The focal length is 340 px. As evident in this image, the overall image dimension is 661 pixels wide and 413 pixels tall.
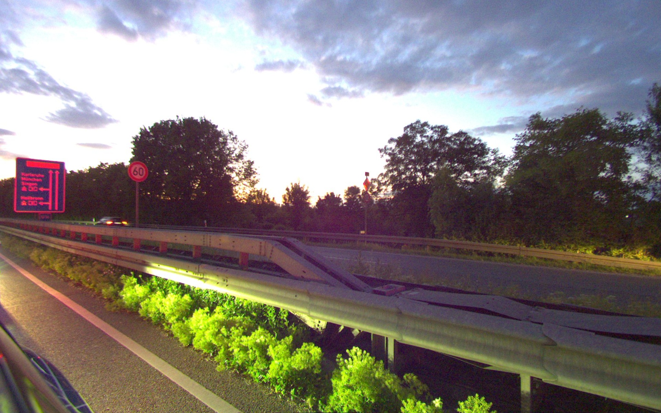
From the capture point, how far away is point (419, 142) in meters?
33.8

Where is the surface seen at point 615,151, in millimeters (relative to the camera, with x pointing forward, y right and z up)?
(12820, 10837, 1943)

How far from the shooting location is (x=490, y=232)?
56.2 feet

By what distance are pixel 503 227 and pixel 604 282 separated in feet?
27.6

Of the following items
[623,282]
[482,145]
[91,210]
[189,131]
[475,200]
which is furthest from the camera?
[91,210]

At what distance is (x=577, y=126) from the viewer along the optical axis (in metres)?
13.5

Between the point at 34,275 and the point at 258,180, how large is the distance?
27745 mm

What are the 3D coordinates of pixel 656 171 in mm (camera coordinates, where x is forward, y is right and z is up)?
(13281, 12812, 1256)

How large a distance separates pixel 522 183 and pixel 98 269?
17.1 m

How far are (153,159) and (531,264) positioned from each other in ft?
120

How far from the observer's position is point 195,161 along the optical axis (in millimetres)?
35451

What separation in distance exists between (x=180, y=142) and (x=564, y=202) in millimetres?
30922

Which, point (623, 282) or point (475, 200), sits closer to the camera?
point (623, 282)

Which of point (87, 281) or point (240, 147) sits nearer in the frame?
point (87, 281)

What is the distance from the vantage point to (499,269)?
429 inches

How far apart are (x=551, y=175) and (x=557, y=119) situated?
3145 millimetres

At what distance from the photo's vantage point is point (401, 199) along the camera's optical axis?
31.6 meters

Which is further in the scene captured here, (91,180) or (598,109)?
(91,180)

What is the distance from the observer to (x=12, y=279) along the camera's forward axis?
779cm

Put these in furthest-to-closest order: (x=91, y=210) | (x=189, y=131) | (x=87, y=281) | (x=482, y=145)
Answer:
1. (x=91, y=210)
2. (x=189, y=131)
3. (x=482, y=145)
4. (x=87, y=281)

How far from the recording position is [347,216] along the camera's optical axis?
38486 mm

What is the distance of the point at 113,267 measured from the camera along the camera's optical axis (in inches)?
278

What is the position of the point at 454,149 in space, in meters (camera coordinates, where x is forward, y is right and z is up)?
(34.18, 12.89, 5.36)
